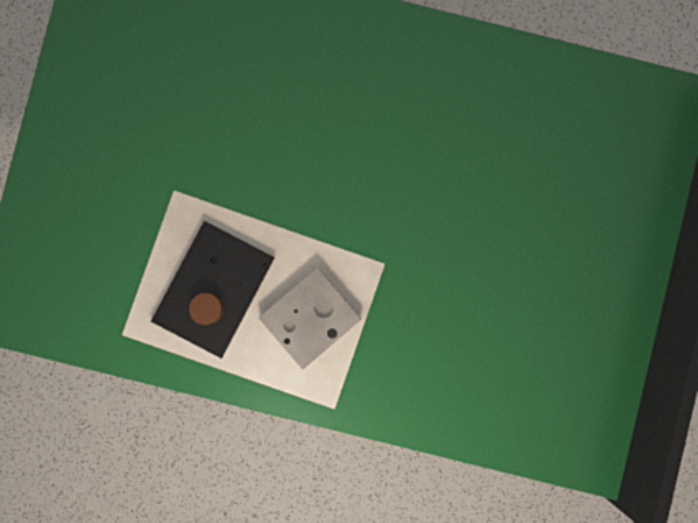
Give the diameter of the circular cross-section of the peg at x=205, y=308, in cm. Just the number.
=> 5
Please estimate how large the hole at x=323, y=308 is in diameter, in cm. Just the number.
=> 3
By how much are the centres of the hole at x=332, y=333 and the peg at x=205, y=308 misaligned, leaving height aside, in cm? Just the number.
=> 21
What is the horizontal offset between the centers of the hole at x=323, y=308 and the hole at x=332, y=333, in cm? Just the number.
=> 4
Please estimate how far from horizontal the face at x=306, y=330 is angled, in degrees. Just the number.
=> 0
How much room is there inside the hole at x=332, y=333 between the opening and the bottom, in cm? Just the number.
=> 2
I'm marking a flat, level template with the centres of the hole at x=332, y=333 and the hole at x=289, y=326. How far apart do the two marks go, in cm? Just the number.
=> 7
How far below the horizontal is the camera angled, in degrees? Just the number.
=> 88
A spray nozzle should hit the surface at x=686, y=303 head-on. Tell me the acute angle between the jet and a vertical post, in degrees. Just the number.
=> 90
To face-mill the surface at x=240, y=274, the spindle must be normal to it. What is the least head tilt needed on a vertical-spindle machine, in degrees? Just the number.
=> 0
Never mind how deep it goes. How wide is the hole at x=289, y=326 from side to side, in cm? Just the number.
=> 2
